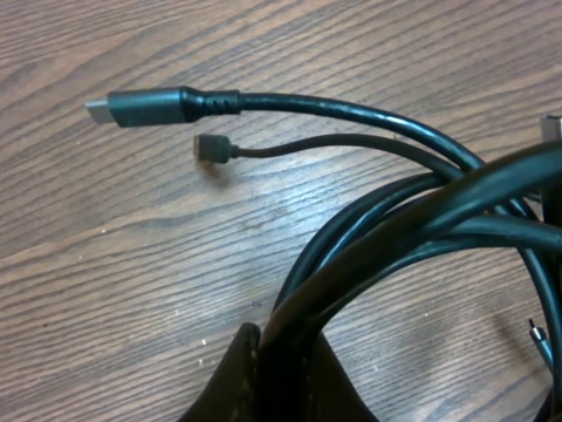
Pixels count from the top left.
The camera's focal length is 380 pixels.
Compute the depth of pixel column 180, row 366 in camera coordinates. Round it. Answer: About 8 inches.
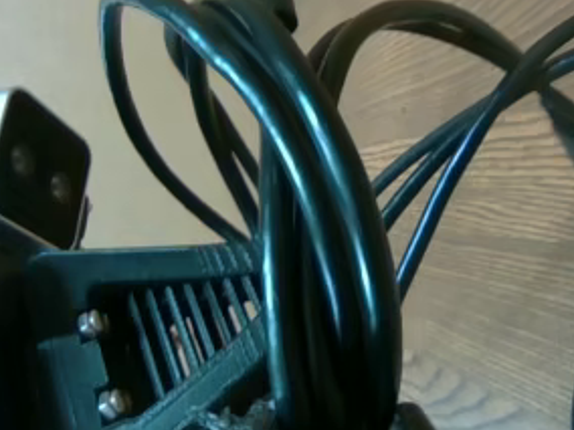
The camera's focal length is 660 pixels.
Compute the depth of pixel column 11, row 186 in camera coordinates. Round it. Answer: About 8 inches.
